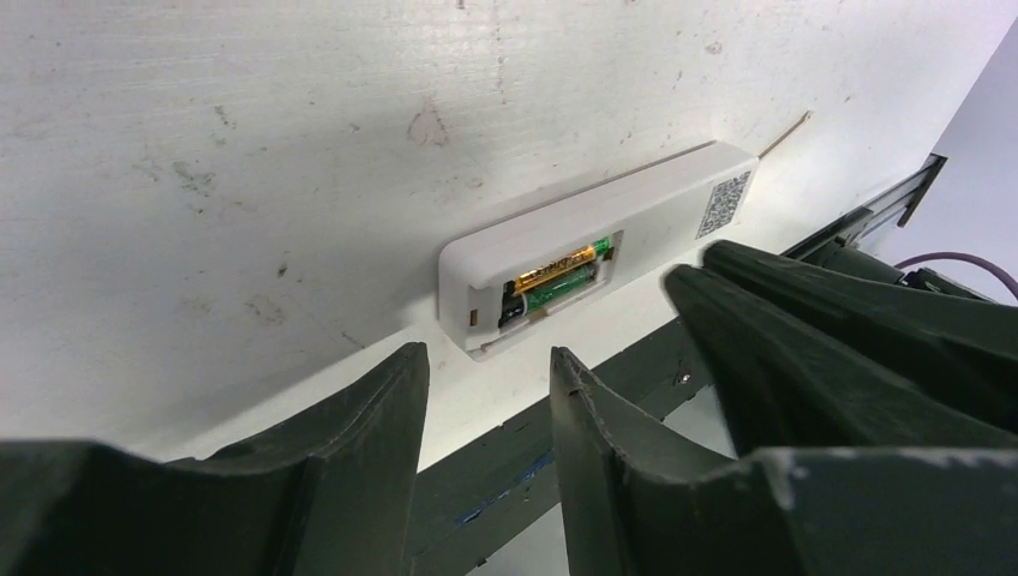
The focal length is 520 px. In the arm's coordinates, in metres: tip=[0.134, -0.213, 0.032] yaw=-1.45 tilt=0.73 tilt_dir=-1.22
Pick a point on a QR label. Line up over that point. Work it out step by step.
QR label: at (726, 195)
Spot straight below the gripper: (468, 335)
Offset right in the image ≈ 0.127 m
Offset up in the image ≈ 0.001 m
Image right, in the arm's axes = (cos(yaw), sin(yaw)) = (cos(-1.45), sin(-1.45)) = (0.121, -0.993)
Image up, in the arm's axes = (-sin(yaw), cos(yaw)) = (0.993, 0.121)
Move = offset right · image right + offset up · image up = 0.127 · (0.121, -0.993) + 0.001 · (0.993, 0.121) = (0.016, -0.126) m
Goal = tip + move = (0.134, -0.213) + (0.016, -0.126) = (0.150, -0.339) m
Distance to move = √(0.016² + (-0.126)²) = 0.127 m
Lined up before moving (within 0.02 m)? 0.127 ≥ 0.02, so no
